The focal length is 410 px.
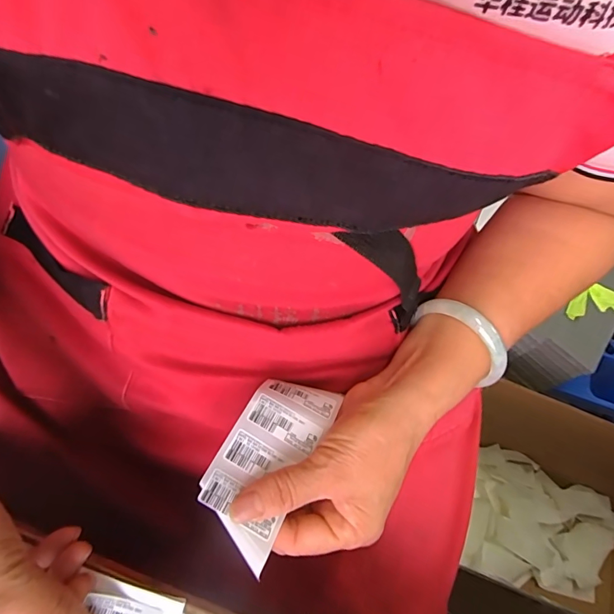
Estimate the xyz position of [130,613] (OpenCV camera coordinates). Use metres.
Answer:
(-0.100, 0.174, 0.222)

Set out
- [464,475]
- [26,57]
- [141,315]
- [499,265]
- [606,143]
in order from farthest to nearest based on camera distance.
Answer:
[464,475], [499,265], [141,315], [606,143], [26,57]

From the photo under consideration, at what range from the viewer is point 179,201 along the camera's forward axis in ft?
0.570

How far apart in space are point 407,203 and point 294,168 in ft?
0.192

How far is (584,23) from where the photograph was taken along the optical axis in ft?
0.470

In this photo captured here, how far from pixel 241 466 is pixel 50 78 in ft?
0.664

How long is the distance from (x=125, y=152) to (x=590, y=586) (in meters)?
1.171

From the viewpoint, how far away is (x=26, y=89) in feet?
0.483

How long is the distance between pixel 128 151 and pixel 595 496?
3.711ft

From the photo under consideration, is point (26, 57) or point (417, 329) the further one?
point (417, 329)

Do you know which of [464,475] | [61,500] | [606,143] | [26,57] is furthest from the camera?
[464,475]

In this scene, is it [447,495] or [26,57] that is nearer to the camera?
[26,57]

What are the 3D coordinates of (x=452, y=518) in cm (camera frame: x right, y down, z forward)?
(11.8, 17.3, 33.3)

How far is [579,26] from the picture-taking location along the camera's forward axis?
0.474 ft

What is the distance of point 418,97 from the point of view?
16.0 centimetres

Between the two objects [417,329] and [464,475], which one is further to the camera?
[464,475]

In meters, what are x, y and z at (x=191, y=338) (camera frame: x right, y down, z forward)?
(-0.070, 0.019, 0.245)

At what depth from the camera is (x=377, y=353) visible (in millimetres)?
291

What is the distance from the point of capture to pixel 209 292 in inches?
9.26

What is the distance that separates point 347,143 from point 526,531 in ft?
3.395

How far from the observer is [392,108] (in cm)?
16.4

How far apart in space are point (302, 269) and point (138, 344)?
11.5 centimetres

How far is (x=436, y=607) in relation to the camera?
298 millimetres
